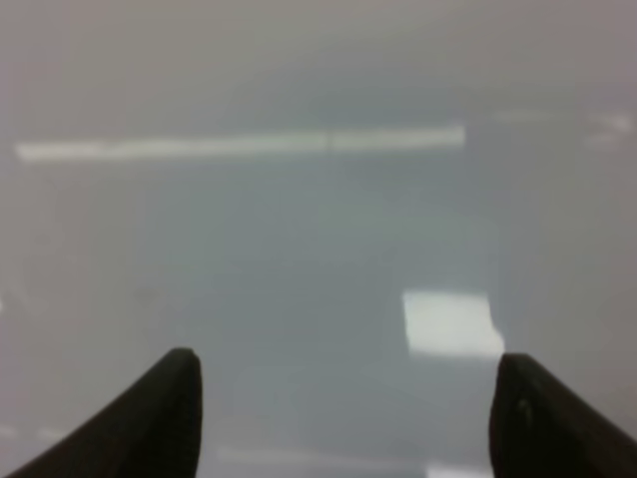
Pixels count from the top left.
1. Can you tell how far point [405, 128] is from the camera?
33.1 cm
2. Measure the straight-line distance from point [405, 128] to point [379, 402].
14.9 cm
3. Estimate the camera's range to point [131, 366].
35.4 cm
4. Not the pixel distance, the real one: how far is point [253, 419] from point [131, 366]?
7.7 cm
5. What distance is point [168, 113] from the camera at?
35.6 cm
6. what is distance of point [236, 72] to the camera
35.0 cm
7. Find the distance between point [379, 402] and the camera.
32.8 cm
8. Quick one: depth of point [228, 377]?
34.7 cm
